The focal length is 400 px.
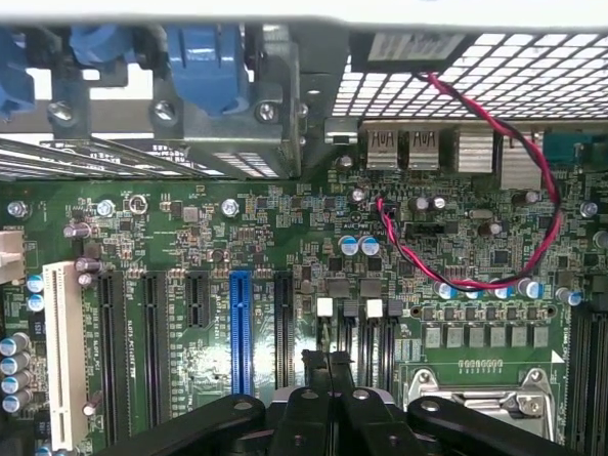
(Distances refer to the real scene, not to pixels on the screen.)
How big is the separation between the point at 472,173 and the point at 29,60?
15.4 centimetres

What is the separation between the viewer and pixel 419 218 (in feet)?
0.628

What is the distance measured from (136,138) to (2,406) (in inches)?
7.37

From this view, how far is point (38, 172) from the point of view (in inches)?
6.54

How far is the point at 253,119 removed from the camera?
82 millimetres

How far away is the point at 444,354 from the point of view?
7.68 inches

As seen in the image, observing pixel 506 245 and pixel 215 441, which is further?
pixel 506 245

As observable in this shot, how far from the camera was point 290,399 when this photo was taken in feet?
0.343

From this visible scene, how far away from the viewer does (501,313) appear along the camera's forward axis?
194mm

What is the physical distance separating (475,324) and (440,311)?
19 mm

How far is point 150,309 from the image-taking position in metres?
0.191

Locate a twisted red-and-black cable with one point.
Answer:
(539, 162)

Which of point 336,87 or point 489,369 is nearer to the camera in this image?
point 336,87

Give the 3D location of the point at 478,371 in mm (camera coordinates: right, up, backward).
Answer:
(87, -71, -195)

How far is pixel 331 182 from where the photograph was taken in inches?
7.55

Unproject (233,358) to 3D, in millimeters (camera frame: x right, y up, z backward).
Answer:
(-33, -61, -189)

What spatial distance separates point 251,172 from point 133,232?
7.6 cm

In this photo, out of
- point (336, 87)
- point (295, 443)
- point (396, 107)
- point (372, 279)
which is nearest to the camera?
point (295, 443)
